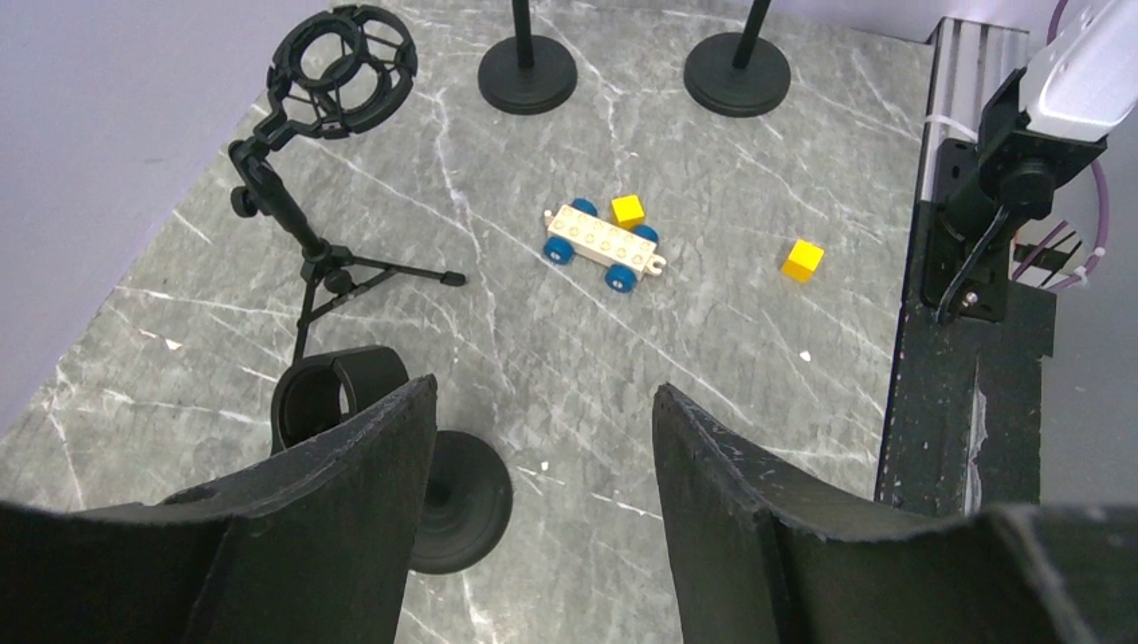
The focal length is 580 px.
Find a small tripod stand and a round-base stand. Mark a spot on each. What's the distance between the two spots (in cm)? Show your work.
Small tripod stand: pixel (262, 195), depth ≈ 37.9 cm
Round-base stand: pixel (737, 93), depth ≈ 61.1 cm
Gap in the image plane ≈ 41.4 cm
Depth gap = 61.1 - 37.9 = 23.2 cm
Straight-line distance = sqrt(gap in the image plane^2 + depth gap^2) = sqrt(41.4^2 + 23.2^2) = 47.5 cm
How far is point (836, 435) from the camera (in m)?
0.48
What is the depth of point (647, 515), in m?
0.45
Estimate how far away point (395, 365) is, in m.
0.26
